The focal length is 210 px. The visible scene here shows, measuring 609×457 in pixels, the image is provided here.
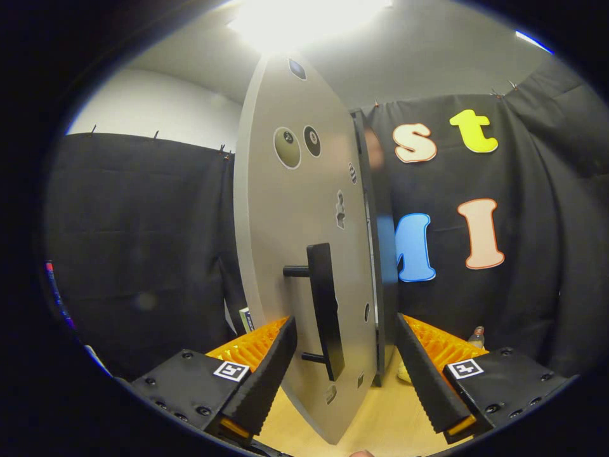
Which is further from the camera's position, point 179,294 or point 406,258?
point 179,294

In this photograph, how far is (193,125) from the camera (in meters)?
1.507

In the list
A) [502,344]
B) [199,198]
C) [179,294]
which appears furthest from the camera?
[199,198]

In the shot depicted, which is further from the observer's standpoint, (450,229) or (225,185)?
(225,185)

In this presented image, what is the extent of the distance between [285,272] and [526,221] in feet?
2.837

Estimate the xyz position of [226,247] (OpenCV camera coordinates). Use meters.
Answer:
(-0.478, 0.123, 1.205)

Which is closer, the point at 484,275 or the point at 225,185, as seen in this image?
the point at 484,275

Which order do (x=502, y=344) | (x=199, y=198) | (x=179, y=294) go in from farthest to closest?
1. (x=199, y=198)
2. (x=179, y=294)
3. (x=502, y=344)

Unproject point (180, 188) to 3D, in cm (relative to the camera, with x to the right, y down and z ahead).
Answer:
(-79.8, -28.5, 112.6)

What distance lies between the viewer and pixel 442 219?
0.652 metres

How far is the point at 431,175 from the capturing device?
2.208 ft

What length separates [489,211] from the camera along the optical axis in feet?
1.781

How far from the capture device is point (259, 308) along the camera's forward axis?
0.443 feet

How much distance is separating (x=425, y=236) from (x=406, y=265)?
151 millimetres

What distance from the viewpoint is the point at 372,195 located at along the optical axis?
41.6 cm

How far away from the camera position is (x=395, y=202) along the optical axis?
0.754m

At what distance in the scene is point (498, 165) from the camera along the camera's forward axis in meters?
0.505

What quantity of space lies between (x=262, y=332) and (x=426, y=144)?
0.892 m

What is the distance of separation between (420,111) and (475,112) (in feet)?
0.857

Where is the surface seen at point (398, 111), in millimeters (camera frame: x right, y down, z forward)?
(390, -628, 739)

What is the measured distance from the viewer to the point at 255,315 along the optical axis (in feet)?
0.450

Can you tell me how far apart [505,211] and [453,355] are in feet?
2.652

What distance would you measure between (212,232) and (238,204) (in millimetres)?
1197
